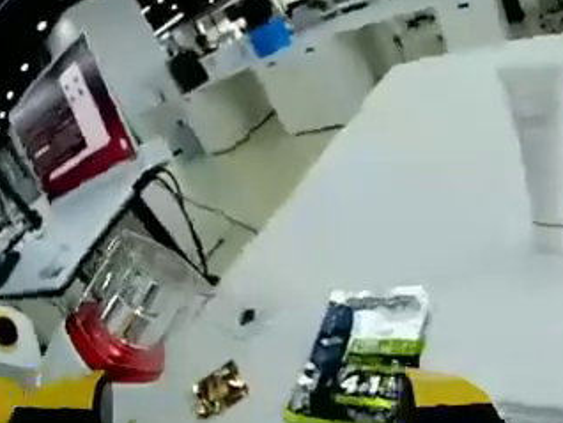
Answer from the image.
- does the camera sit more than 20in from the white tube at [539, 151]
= No.
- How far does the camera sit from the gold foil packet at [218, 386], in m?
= 0.372
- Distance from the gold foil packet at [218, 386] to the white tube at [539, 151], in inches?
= 15.3
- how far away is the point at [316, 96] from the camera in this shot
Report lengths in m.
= 2.912
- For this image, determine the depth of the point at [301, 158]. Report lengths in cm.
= 282.7
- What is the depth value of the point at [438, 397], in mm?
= 90
